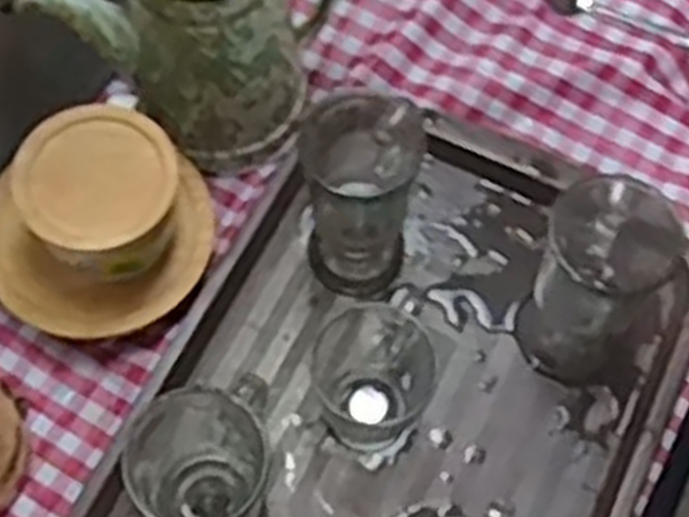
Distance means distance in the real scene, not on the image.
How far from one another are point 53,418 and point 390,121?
289 mm

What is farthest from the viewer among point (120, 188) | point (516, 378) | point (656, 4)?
point (656, 4)

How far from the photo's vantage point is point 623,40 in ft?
2.577

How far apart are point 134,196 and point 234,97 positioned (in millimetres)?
103

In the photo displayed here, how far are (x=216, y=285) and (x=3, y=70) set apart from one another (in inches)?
7.67

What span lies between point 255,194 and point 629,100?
27.8 cm

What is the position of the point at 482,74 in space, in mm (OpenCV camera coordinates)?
(101, -134, 786)

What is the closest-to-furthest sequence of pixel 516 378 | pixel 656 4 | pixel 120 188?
pixel 120 188 → pixel 516 378 → pixel 656 4

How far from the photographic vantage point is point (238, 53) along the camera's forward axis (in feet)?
2.167

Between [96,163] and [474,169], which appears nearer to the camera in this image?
[96,163]

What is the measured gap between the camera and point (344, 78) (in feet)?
2.615

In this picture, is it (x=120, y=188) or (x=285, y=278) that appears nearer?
(x=120, y=188)

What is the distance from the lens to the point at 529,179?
76.1 cm

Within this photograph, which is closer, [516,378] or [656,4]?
[516,378]

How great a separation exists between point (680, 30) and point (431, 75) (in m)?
0.184

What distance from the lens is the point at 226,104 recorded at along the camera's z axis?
2.287ft

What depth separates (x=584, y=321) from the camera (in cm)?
71.3

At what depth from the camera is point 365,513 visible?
26.64 inches

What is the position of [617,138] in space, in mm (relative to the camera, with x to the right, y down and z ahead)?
(196, -86, 781)

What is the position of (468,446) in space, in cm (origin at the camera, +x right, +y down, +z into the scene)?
(7.9, 12.0, 69.6)

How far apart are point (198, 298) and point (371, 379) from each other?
126mm

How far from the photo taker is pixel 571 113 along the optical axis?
2.567 ft

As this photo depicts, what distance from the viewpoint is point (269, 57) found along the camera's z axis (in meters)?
0.686
